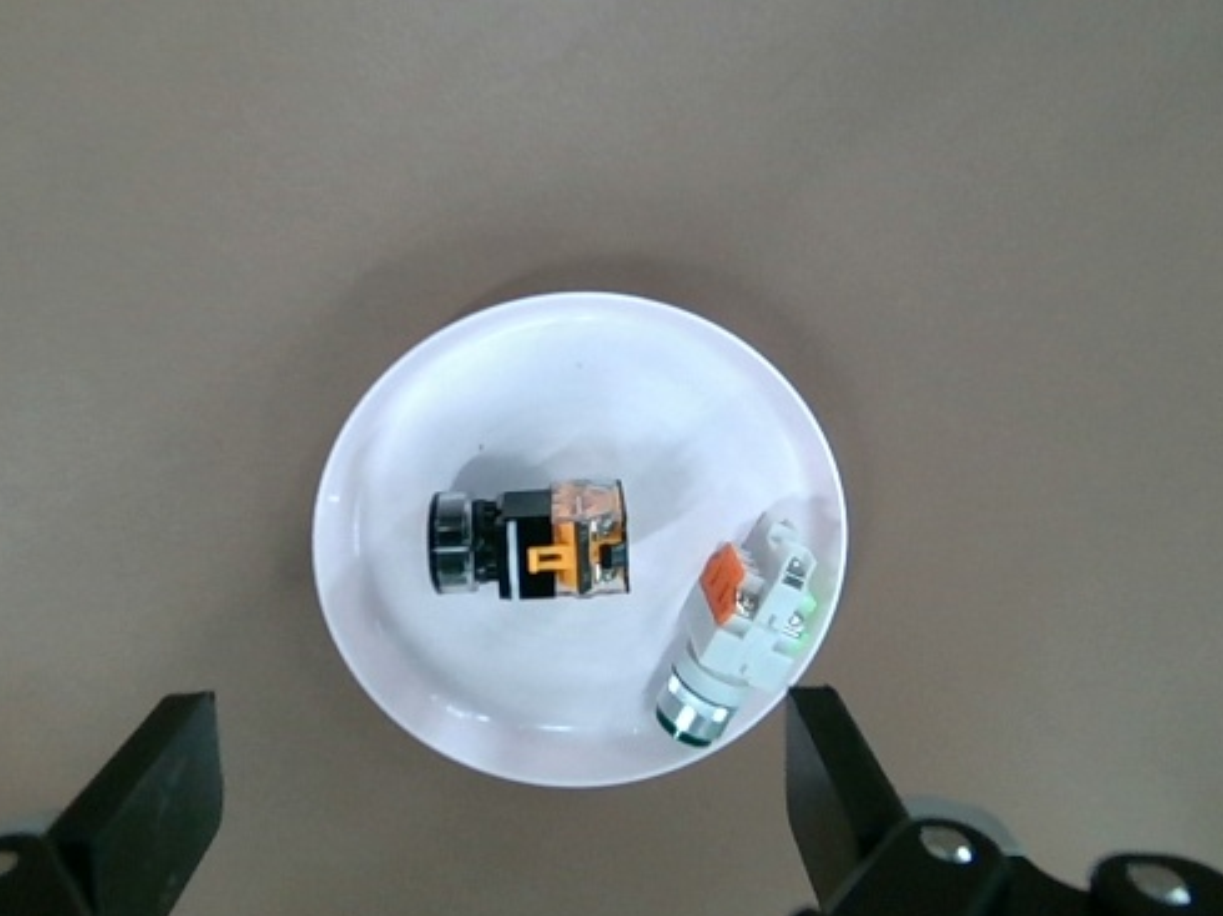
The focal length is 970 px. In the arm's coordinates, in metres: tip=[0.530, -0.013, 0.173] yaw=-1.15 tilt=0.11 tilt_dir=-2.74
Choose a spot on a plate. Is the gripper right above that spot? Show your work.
Plate: pixel (535, 390)
Spot straight below the gripper: (529, 413)
Offset right in the image ≈ 0.002 m
Offset up in the image ≈ 0.009 m
Image right, in the arm's axes = (cos(yaw), sin(yaw)) = (cos(-1.15), sin(-1.15)) = (0.408, -0.913)
Image up, in the arm's axes = (-sin(yaw), cos(yaw)) = (0.913, 0.408)
Move = offset right × image right + offset up × image up = 0.002 × (0.408, -0.913) + 0.009 × (0.913, 0.408) = (0.009, 0.002) m
Target = tip + move = (0.530, -0.013) + (0.009, 0.002) = (0.539, -0.011) m
Distance to move = √(0.009² + 0.002²) = 0.009 m
Lined up (within 0.02 m)? 0.009 < 0.02, so yes
